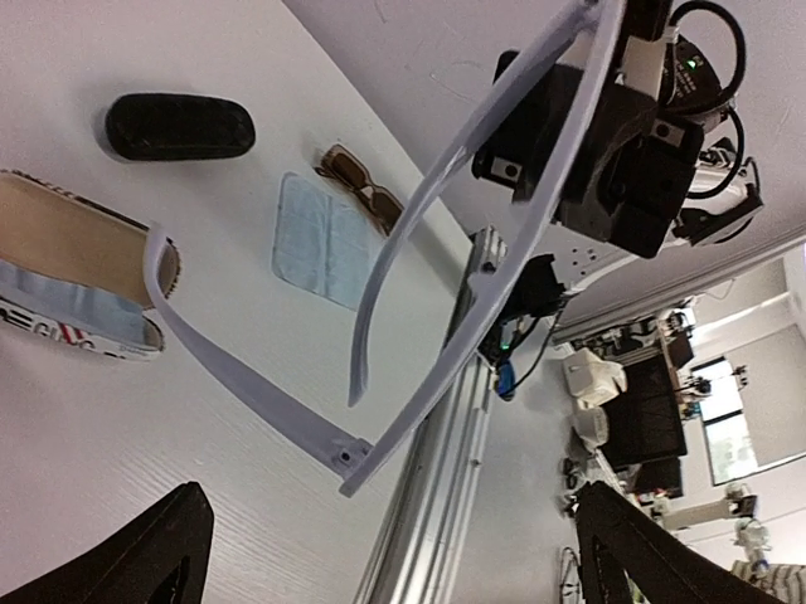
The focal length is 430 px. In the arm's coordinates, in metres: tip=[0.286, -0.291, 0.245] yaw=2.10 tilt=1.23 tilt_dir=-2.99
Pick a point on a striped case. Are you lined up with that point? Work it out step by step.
Striped case: pixel (62, 239)
Where the gripper would land if lowered vertically: (135, 516)
Gap right in the image ≈ -0.111 m
Gap up in the image ≈ 0.152 m
Image right, in the arm's axes = (cos(yaw), sin(yaw)) = (cos(2.10), sin(2.10)) = (-0.505, 0.863)
Image up, in the arm's axes = (-sin(yaw), cos(yaw)) = (-0.863, -0.505)
Move = gap right × image right + gap up × image up = -0.111 × (-0.505, 0.863) + 0.152 × (-0.863, -0.505) = (-0.075, -0.173) m
Goal = tip + move = (0.286, -0.291) + (-0.075, -0.173) = (0.211, -0.464) m
Length of the move = √((-0.075)² + (-0.173)²) = 0.189 m
Lined up (within 0.02 m)? 0.189 ≥ 0.02, so no
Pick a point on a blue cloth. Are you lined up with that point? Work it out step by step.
Blue cloth: pixel (62, 296)
Where the gripper would land if lowered vertically: (135, 516)
Gap right in the image ≈ -0.094 m
Gap up in the image ≈ 0.122 m
Image right, in the arm's axes = (cos(yaw), sin(yaw)) = (cos(2.10), sin(2.10)) = (-0.505, 0.863)
Image up, in the arm's axes = (-sin(yaw), cos(yaw)) = (-0.863, -0.505)
Move = gap right × image right + gap up × image up = -0.094 × (-0.505, 0.863) + 0.122 × (-0.863, -0.505) = (-0.058, -0.143) m
Goal = tip + move = (0.286, -0.291) + (-0.058, -0.143) = (0.228, -0.434) m
Length of the move = √((-0.058)² + (-0.143)²) = 0.154 m
Lined up (within 0.02 m)? 0.154 ≥ 0.02, so no
